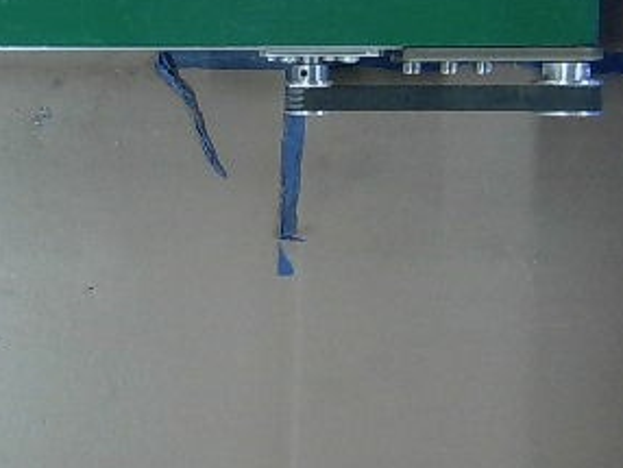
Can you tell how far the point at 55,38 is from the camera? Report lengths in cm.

Approximately 38.4 cm

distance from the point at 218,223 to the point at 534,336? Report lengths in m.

Approximately 0.159 m

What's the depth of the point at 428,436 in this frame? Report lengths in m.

Approximately 0.504 m

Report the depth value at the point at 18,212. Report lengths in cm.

Approximately 46.4 cm

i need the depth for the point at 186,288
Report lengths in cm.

Approximately 47.9 cm

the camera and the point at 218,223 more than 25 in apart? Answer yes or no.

No

